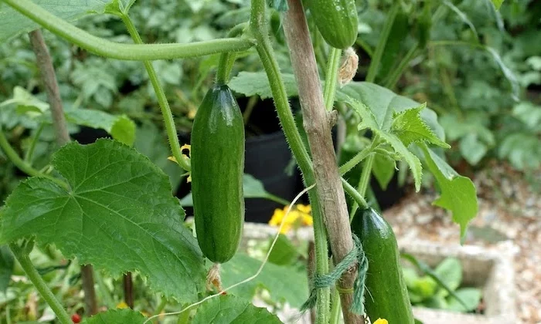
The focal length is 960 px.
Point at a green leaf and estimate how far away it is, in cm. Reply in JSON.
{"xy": [350, 90], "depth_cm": 85.4}
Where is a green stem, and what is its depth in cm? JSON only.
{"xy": [161, 101], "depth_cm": 71.5}
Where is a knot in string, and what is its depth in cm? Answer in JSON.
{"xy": [337, 275], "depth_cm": 65.8}
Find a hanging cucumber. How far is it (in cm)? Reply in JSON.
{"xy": [218, 174], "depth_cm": 66.4}
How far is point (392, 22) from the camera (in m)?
1.07
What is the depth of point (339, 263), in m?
0.67
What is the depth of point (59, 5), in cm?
71.5
